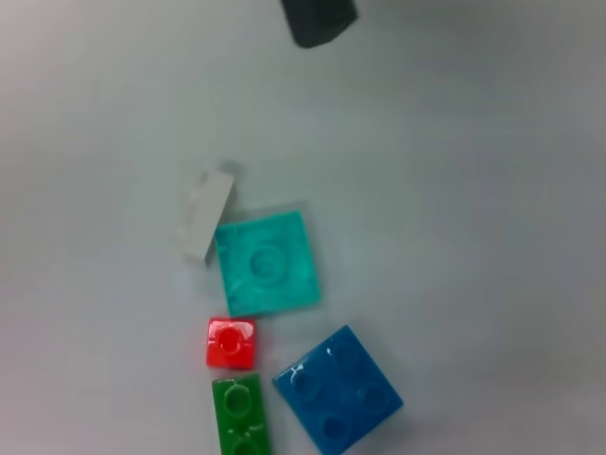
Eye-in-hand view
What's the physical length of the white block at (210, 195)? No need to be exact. It comes to about 3 centimeters.
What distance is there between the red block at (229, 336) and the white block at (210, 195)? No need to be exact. approx 5 centimeters
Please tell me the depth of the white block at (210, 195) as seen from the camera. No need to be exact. Close to 22 centimeters.
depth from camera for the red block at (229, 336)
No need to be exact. It's roughly 21 centimeters from the lens.
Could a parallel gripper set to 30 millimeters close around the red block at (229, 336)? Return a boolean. true
